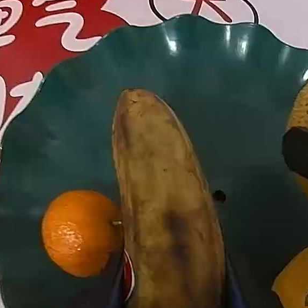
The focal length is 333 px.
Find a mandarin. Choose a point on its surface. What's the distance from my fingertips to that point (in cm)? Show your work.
Where the fingertips would meet: at (169, 265), depth ≈ 13.1 cm
Mandarin: at (80, 234), depth ≈ 13.7 cm
Forward = object depth − fingertip depth = 13.7 − 13.1 = 0.6 cm
Right of the fingertips ≈ -3.8 cm
Down from the fingertips ≈ -1.1 cm
Straight-line distance = √(forward² + right² + down²) = √(0.6² + (-3.8)² + (-1.1)²) = 4.0 cm
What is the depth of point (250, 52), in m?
0.20
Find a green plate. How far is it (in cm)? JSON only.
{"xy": [225, 65], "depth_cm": 20.4}
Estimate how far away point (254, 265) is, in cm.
16.9
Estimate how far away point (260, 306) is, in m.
0.09
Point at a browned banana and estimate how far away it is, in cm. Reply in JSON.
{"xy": [166, 244], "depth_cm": 9.9}
